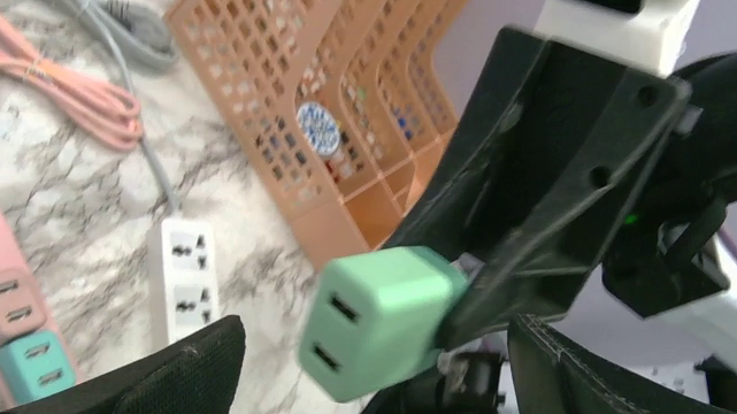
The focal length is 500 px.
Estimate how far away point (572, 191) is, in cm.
17.4
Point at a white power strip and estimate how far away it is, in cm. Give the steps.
Pixel: (183, 280)
Edges: (150, 284), (217, 279)
Size in pixels = √((217 - 150)² + (284 - 279)²) = 67 px
Real size ≈ 5.5 cm
Depth = focal length · real size / size in pixels = 500 · 5.5 / 67 = 41.0 cm
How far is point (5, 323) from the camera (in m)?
0.294
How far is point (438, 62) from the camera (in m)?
0.741
